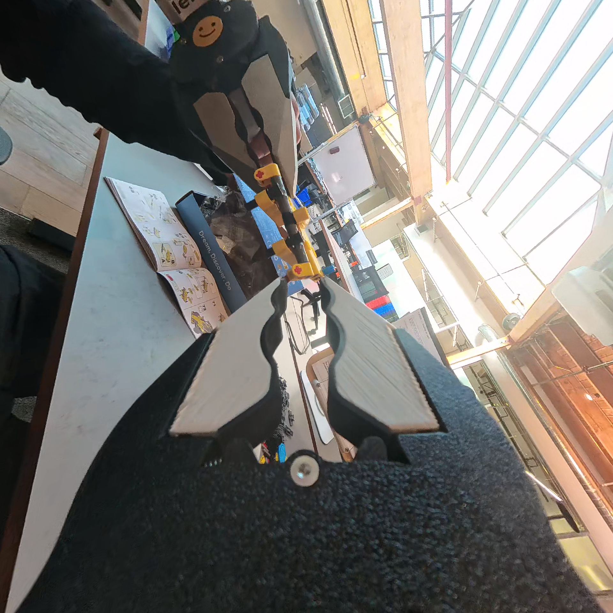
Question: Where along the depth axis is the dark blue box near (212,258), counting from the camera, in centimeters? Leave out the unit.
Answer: 60.1

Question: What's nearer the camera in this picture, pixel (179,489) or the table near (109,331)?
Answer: pixel (179,489)

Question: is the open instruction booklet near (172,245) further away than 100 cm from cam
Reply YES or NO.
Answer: NO

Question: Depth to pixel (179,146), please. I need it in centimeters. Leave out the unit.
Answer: 29.8

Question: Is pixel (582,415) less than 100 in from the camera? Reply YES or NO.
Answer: NO

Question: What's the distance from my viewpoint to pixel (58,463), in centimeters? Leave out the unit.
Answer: 25.3

